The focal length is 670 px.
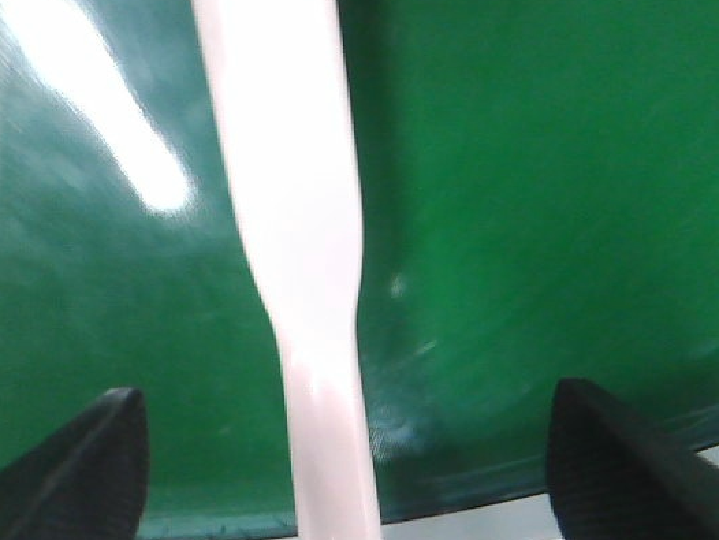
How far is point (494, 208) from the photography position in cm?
26.4

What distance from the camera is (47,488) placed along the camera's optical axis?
0.274 feet

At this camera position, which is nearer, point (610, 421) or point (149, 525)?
point (610, 421)

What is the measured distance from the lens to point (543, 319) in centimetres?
27.0

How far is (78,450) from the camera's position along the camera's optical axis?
3.65 inches

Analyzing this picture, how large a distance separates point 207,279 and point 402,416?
0.094 metres

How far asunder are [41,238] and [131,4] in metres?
0.092

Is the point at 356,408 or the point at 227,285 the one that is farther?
the point at 227,285

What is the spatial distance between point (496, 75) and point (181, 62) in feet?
0.385

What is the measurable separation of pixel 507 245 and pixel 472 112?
0.173ft

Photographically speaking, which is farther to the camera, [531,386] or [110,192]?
[531,386]

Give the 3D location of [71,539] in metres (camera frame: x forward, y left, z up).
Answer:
(0.088, 0.037, -0.035)

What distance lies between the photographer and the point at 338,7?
24.7 cm

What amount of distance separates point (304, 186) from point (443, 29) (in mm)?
96

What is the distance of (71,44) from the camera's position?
24.6 centimetres

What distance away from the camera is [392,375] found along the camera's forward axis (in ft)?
0.883

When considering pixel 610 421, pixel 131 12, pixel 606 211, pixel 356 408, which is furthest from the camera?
pixel 606 211

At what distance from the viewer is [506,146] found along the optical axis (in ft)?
0.859

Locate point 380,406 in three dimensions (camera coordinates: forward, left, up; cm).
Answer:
(27.1, -0.8, -5.4)

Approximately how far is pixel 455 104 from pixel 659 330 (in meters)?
0.120

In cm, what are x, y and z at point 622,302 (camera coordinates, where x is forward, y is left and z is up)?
(27.2, -10.3, -1.3)

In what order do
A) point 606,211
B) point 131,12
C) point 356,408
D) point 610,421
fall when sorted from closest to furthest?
point 610,421, point 356,408, point 131,12, point 606,211

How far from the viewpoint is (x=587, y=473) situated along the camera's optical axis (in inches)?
4.11
